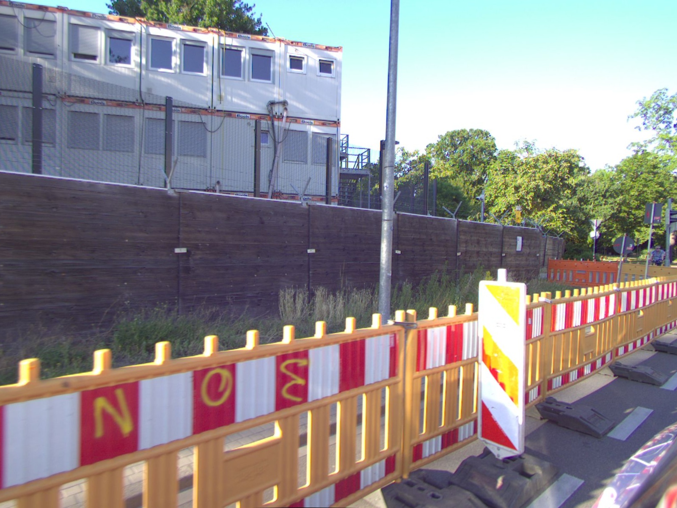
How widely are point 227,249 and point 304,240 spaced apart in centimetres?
157

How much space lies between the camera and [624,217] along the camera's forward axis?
47.9 metres

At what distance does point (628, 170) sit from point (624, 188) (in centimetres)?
212

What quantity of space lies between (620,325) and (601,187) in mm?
44771

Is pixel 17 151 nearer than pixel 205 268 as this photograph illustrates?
No

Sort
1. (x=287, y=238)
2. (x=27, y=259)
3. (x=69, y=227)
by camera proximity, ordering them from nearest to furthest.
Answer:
(x=27, y=259) → (x=69, y=227) → (x=287, y=238)

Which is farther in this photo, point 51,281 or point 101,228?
point 101,228

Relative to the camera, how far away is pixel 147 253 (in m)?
5.62

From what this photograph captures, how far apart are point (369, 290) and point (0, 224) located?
5.95 m

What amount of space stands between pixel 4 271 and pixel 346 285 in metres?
5.40

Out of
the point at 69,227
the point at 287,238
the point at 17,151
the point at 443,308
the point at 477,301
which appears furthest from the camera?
the point at 17,151

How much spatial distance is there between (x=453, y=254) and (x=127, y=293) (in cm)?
794

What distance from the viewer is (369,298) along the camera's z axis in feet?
27.4

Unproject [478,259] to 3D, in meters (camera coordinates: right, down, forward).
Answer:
(3.78, 0.15, 11.71)

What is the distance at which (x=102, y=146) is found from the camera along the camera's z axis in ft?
45.1

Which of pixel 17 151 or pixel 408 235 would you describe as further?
pixel 17 151

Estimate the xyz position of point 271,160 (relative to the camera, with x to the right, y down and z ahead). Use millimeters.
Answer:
(-2522, -3371, 15519)

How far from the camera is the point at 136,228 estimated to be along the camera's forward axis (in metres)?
5.52

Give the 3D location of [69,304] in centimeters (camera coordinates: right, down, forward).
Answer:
(-331, 60, 494)

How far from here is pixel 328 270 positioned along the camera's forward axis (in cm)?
792

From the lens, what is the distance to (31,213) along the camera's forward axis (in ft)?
15.3

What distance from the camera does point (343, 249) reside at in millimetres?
8208

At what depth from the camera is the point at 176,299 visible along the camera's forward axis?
589 centimetres
